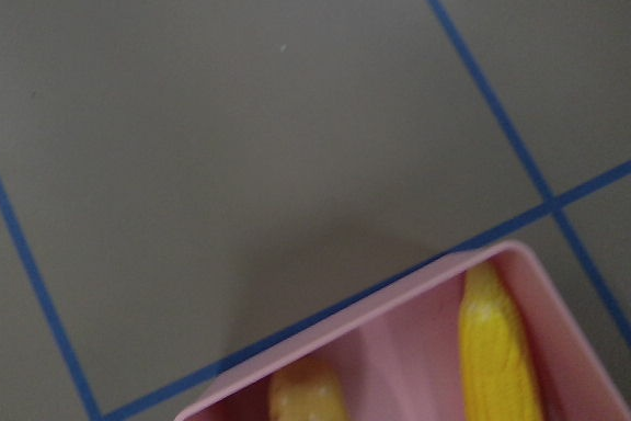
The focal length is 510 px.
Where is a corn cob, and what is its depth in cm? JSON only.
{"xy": [497, 374], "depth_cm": 33.5}
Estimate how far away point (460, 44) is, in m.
0.434
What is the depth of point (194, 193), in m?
0.417
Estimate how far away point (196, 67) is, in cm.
43.2
